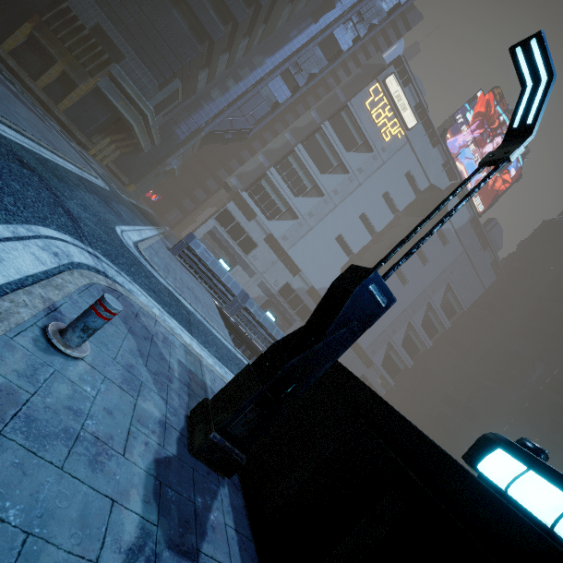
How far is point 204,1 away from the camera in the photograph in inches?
1030

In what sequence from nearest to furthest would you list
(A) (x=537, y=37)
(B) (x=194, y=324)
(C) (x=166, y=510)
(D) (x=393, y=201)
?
(C) (x=166, y=510) → (A) (x=537, y=37) → (B) (x=194, y=324) → (D) (x=393, y=201)

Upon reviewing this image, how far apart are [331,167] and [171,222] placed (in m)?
31.4

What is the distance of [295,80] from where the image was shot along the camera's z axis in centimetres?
4082

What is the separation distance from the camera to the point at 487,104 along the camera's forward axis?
2278 inches

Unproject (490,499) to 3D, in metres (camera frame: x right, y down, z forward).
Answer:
(1.59, 1.66, 2.24)

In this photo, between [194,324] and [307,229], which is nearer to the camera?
[194,324]

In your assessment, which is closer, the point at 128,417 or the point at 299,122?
the point at 128,417

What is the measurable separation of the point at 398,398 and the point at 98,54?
249ft

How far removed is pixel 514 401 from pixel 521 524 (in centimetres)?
6909

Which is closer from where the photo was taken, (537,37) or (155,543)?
(155,543)

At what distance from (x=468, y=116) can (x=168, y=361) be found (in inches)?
2833

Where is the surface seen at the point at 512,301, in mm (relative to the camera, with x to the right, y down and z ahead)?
(54027, 4660, 69557)

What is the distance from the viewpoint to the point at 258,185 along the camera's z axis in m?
47.1

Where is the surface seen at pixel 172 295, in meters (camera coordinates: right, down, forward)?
(-3.40, 0.45, 9.13)

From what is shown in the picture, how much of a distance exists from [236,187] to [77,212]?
4338 cm

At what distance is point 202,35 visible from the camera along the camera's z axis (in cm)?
2657

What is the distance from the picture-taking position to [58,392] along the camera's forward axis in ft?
7.67

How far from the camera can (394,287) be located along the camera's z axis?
58.4 metres

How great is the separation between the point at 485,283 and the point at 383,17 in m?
54.5

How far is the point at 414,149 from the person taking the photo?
54.5 meters

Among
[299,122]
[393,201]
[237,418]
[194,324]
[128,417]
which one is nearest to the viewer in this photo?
[128,417]

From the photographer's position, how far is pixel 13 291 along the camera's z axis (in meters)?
2.88
